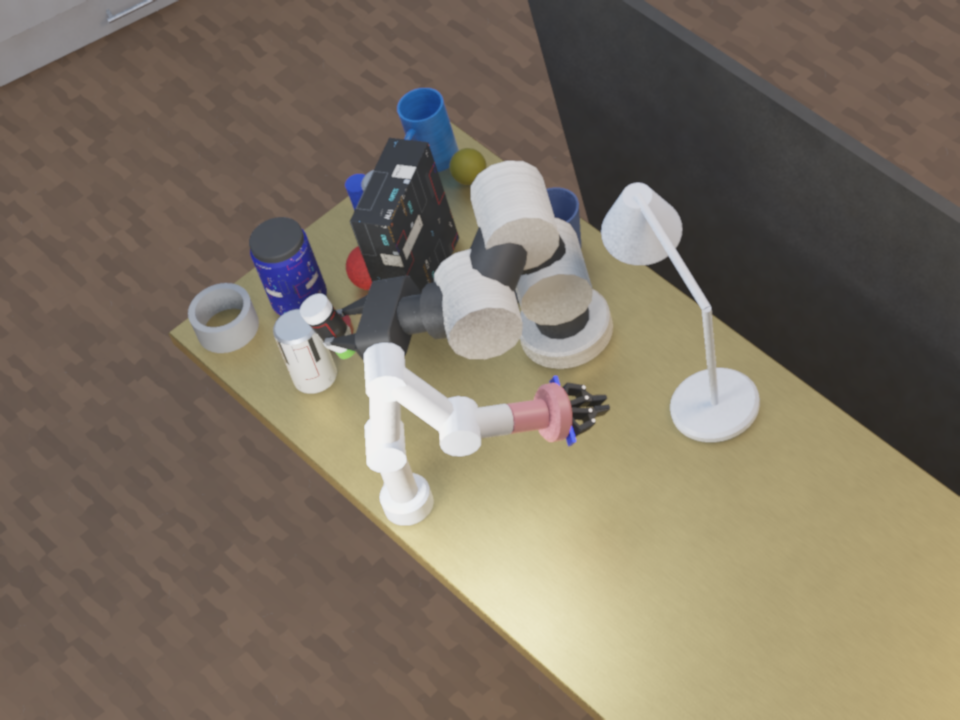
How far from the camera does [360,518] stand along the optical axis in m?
5.006

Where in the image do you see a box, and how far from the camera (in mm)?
(404, 215), 4201 mm

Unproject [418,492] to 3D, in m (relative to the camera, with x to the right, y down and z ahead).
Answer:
(-0.086, 0.185, 4.071)

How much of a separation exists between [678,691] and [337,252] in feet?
3.245

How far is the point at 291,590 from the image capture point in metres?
4.940

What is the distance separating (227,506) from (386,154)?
1050 millimetres

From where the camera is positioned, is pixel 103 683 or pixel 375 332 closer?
pixel 375 332

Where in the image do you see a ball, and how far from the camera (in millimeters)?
(467, 165), 4430 millimeters

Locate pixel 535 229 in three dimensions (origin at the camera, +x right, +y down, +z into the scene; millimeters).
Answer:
(76, -179, 3987)

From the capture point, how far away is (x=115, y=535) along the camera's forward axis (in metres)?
5.097

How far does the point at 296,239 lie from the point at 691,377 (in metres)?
0.625

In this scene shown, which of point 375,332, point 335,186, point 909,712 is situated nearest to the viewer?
point 909,712

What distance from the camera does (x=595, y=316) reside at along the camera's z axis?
4206mm

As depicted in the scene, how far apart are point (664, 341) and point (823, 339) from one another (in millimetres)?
388

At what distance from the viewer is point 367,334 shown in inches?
159.39

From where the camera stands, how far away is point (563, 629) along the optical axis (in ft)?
12.848

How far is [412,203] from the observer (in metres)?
4.222

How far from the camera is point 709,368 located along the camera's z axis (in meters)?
3.984

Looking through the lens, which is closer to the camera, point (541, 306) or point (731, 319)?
point (541, 306)
